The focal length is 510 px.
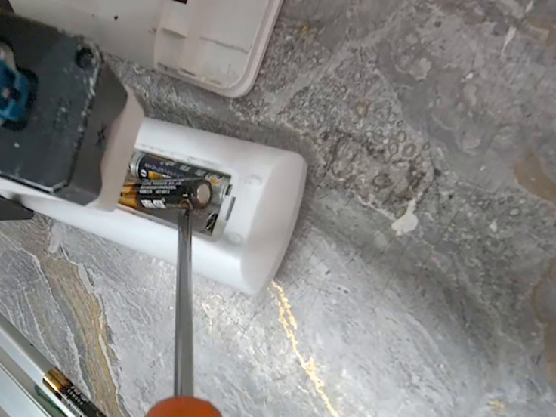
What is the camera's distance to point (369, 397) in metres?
0.185

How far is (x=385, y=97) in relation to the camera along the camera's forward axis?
18.5cm

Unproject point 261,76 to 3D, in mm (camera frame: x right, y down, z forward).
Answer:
(-8, -45, 199)

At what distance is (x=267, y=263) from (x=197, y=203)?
3.3cm

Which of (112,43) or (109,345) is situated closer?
(112,43)

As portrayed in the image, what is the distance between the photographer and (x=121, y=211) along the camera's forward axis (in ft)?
0.624

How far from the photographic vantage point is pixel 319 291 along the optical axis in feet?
0.628

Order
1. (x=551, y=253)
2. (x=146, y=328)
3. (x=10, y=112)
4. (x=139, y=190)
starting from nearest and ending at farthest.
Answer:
1. (x=10, y=112)
2. (x=551, y=253)
3. (x=139, y=190)
4. (x=146, y=328)

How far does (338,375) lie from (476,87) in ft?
0.326

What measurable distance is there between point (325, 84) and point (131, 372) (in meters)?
0.140

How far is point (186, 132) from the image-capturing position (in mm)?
191

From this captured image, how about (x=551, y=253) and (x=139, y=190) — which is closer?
(x=551, y=253)

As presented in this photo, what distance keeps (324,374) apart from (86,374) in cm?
11.8

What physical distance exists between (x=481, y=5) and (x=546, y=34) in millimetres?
20

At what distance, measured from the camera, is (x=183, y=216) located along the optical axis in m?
0.180

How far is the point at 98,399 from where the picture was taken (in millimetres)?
226

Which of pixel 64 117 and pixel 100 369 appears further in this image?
pixel 100 369

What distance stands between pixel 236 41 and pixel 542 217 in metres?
0.114

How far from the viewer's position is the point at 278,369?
19.6cm

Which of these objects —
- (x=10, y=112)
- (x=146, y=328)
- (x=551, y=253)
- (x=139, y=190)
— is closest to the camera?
(x=10, y=112)

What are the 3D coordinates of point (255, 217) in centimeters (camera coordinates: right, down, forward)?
(-0.9, 0.4, 17.8)

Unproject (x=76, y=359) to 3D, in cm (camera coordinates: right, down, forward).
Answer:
(-10.0, 7.0, 23.0)

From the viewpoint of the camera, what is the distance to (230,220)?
180 millimetres
